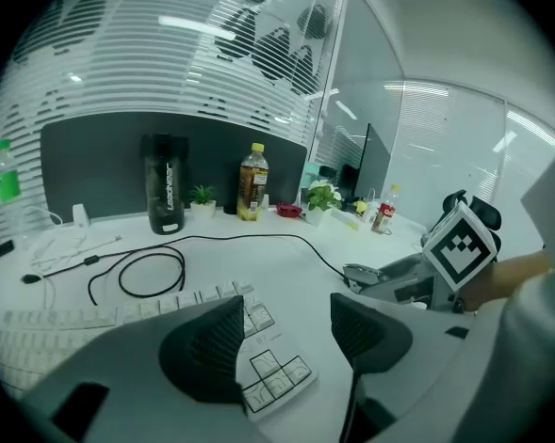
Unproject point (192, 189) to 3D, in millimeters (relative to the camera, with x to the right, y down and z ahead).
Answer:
(-221, -85, 340)

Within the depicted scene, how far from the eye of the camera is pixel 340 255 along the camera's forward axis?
12.40 inches

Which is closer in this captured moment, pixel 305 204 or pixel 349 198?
pixel 305 204

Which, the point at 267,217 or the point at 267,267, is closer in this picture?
the point at 267,267

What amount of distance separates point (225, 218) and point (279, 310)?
28.4cm

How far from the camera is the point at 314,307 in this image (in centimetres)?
17.5

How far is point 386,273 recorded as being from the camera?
212mm

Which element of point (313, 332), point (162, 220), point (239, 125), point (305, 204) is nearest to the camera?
point (313, 332)

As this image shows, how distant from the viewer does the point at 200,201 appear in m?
0.328

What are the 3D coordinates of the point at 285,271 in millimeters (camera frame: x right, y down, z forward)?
(12, 85, 234)

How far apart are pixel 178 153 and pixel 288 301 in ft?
0.987

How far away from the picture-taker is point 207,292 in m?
0.134

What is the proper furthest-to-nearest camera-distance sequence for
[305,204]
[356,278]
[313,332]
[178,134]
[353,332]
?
[305,204] → [178,134] → [356,278] → [313,332] → [353,332]

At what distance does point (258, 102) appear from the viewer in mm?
391

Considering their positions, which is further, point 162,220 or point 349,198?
point 349,198

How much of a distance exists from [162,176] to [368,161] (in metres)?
0.806

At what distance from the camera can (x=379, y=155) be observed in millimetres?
697

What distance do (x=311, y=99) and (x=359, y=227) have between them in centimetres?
56.3

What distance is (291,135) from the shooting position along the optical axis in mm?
511

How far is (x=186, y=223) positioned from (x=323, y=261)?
1.064ft

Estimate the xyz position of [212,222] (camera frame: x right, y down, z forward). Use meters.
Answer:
(-0.164, 0.002, 0.343)

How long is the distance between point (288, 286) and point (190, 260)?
6.47 inches

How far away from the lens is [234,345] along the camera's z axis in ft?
0.225
